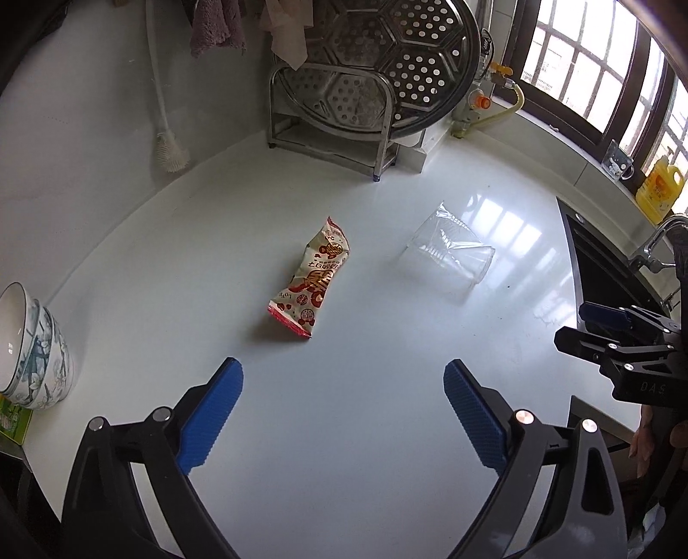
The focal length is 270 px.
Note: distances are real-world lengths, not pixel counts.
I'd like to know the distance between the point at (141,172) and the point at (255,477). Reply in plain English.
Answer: Straight-line distance, the point at (141,172) to the point at (255,477): 36.3 cm.
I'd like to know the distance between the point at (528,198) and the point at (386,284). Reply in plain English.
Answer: Straight-line distance, the point at (528,198) to the point at (386,284): 43.5 cm.
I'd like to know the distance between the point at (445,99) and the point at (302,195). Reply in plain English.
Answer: Straight-line distance, the point at (445,99) to the point at (302,195): 23.8 cm.
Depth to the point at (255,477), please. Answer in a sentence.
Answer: In this image, the depth of the point at (255,477) is roughly 15.8 cm.
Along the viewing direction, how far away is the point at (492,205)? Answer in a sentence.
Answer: The point at (492,205) appears at a camera distance of 39.5 cm.
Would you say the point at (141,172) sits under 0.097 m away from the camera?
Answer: No
